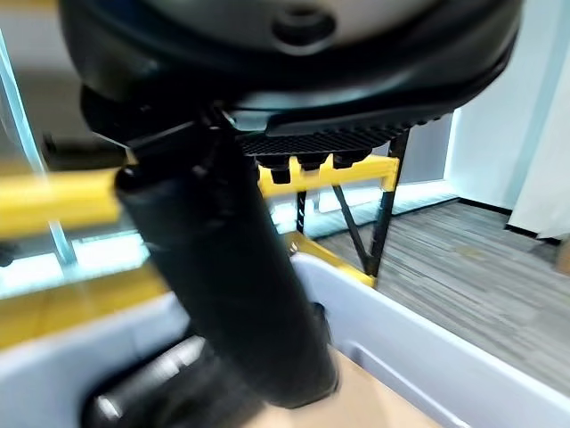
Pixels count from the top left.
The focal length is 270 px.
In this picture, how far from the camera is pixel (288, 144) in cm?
Depth: 8.0 cm.
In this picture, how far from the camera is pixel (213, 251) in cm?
Depth: 7.4 cm.
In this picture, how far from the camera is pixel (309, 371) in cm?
Depth: 10.4 cm.
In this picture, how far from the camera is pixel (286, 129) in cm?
Depth: 7.0 cm.
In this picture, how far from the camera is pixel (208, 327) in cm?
Depth: 8.2 cm.
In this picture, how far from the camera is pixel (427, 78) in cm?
Depth: 5.2 cm.
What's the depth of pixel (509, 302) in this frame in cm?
That's 115.6 cm.
